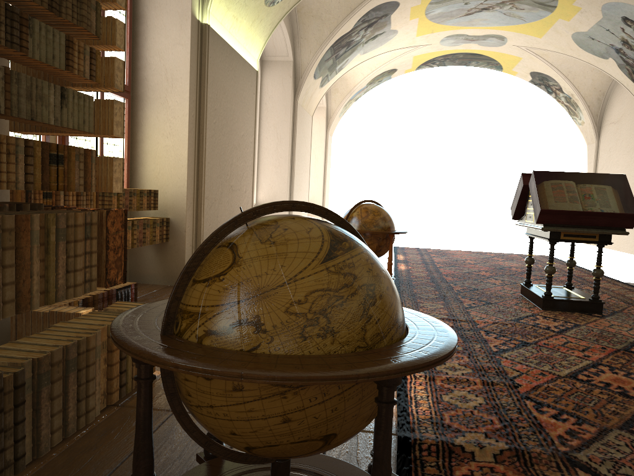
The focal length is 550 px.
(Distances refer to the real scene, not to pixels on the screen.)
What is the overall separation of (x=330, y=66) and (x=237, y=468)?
16.4m

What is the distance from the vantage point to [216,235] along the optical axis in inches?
74.1

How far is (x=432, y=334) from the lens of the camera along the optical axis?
78.7 inches

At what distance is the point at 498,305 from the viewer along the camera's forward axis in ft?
25.9

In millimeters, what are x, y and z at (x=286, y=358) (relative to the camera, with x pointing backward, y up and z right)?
(-1618, -323, -88)

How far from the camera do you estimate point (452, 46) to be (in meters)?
21.3

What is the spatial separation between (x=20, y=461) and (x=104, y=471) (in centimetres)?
40

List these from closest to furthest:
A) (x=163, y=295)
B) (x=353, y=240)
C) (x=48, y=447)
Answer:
(x=353, y=240) < (x=48, y=447) < (x=163, y=295)

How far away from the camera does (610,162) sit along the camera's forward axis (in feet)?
69.2

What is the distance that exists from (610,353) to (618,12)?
13.0m

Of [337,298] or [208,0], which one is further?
[208,0]

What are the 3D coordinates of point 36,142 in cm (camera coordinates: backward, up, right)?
(-324, 62, -165)

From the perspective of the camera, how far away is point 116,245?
418cm

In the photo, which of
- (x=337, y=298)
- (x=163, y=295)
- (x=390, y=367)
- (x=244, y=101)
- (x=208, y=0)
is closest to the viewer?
(x=390, y=367)

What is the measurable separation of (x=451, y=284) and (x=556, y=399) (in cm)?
564

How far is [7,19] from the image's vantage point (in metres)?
2.93

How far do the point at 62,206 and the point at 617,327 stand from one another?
6362mm

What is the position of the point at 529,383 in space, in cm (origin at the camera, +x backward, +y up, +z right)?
(-444, -109, 172)

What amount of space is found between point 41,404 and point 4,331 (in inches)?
76.3

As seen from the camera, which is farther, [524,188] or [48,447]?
[524,188]

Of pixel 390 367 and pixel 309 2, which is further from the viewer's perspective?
pixel 309 2

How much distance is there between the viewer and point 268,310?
1688 millimetres

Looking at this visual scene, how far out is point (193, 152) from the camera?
8346 mm
